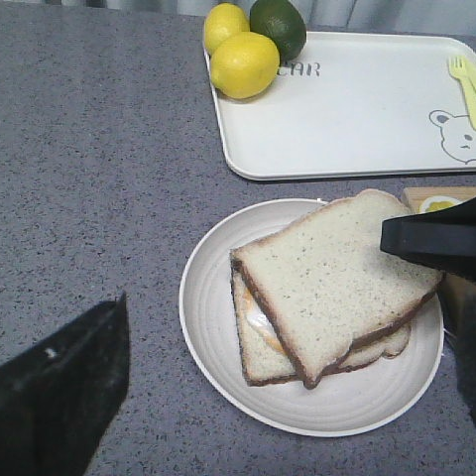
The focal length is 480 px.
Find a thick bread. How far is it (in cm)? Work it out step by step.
Location: (331, 293)
Edge pixels: (307, 215), (379, 336)
Size in pixels = sqrt((379 - 307)**2 + (336 - 215)**2) = 141 px
Real size ~ 11.0 cm
Depth = focal length * real size / size in pixels = 480 * 11.0 / 141 = 37.4 cm
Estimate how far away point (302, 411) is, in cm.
32.9
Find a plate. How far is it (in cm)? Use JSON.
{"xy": [355, 402], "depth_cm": 33.8}
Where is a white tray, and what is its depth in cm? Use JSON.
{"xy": [364, 104], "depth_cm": 57.9}
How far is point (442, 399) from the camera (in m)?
0.355
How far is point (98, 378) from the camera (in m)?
0.089
